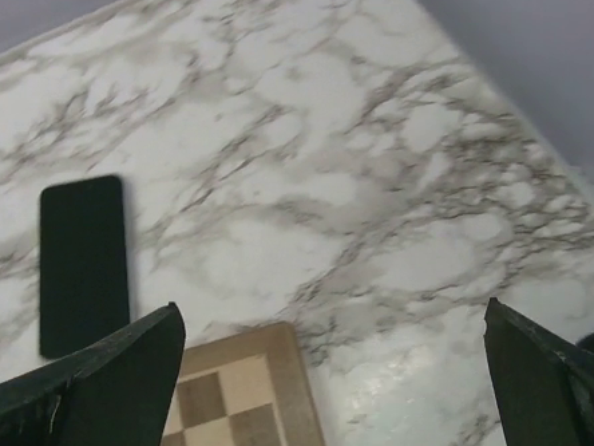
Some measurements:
Q1. Which lateral direction should the phone at (84, 302) be displaced in so that it is horizontally centred in the frame, the camera remaining stationary?
A1. right

Q2. Looking at this image, if the gripper moves 18 cm forward, will the fingertips travel beyond the phone at (84, 302)? (Y/N)
A2. Y

